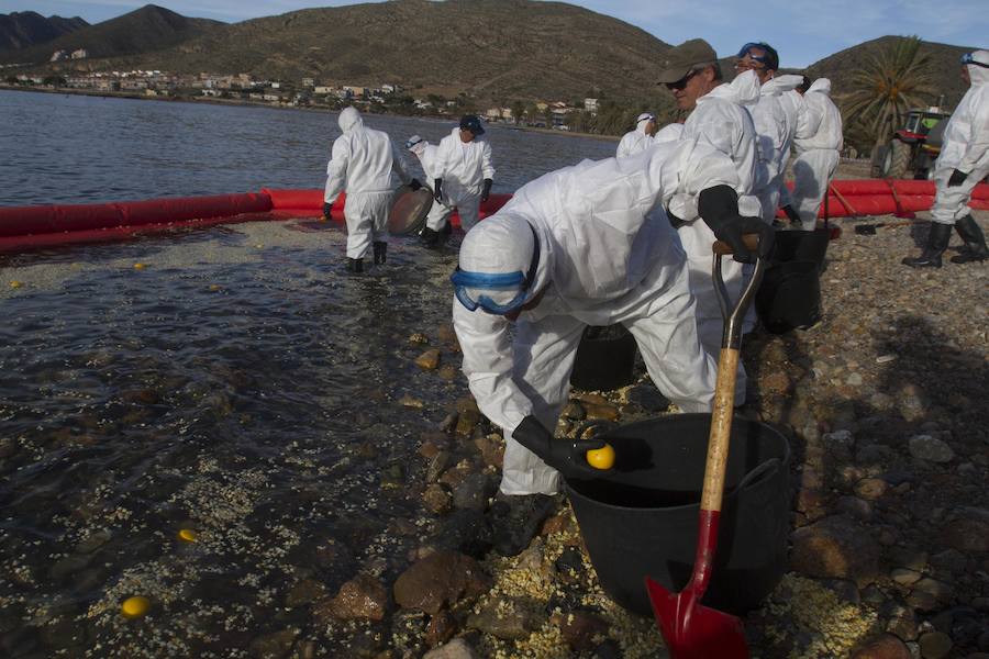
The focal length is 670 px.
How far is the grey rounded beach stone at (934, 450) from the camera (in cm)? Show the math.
Opposite edges: (908, 444), (954, 453)
True size ≈ 22.4 cm
Size in pixels = sqrt((954 - 908)^2 + (453 - 444)^2) = 47 px
Depth = focal length * true size / size in pixels = 670 * 22.4 / 47 = 319.3 cm
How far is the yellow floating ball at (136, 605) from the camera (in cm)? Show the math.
Opposite edges: (120, 606), (149, 606)
True size ≈ 10.1 cm
Size in pixels = 149 - 120 = 29 px
Depth = focal length * true size / size in pixels = 670 * 10.1 / 29 = 233.3 cm
